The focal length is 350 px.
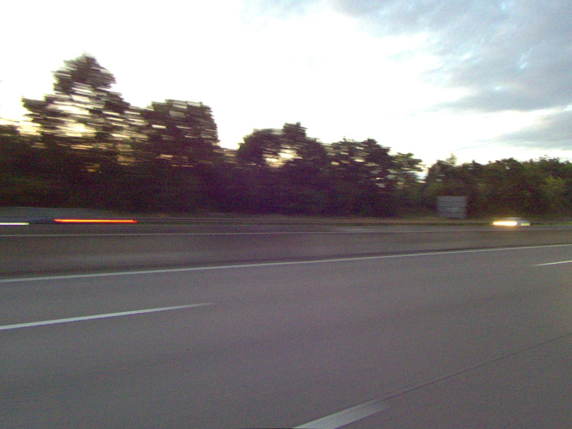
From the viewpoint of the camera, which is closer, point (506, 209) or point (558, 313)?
point (558, 313)

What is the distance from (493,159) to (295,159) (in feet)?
174

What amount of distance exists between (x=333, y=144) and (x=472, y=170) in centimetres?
3095

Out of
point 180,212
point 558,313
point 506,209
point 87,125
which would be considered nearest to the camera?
point 558,313

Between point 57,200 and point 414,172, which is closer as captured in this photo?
point 57,200

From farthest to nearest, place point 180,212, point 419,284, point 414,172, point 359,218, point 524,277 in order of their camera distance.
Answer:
point 414,172
point 359,218
point 180,212
point 524,277
point 419,284

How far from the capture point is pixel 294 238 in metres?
11.7

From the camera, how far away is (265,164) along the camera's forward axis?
42765 millimetres

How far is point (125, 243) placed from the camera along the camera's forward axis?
29.2 feet

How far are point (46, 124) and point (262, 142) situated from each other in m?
22.1

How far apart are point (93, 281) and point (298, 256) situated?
6.23 m

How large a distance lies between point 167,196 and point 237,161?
10771 millimetres

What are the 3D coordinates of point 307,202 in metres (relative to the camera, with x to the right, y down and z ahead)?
(2.72, -1.42, 44.54)

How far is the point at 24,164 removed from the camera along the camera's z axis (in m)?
33.0

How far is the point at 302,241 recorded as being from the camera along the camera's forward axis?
1187cm

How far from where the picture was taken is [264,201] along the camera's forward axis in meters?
40.8

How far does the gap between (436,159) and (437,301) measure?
214 ft

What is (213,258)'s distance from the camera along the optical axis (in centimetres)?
1004

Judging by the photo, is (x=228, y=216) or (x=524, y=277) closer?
(x=524, y=277)

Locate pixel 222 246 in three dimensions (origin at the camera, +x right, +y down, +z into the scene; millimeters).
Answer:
(-1866, 902, 10308)

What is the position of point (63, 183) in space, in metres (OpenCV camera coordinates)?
(-20.64, -2.76, 32.36)

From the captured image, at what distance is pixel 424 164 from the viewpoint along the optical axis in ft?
172

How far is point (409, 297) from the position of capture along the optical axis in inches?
255
